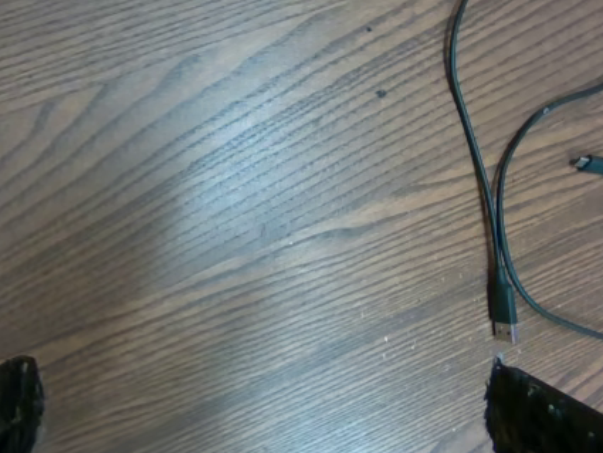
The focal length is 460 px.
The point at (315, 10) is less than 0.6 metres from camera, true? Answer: Yes
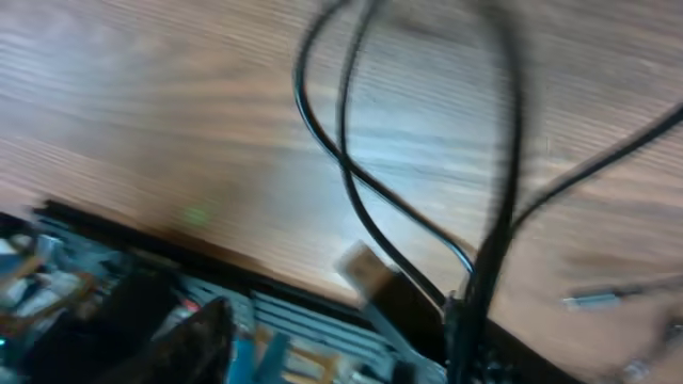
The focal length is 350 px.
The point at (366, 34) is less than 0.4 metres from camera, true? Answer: Yes
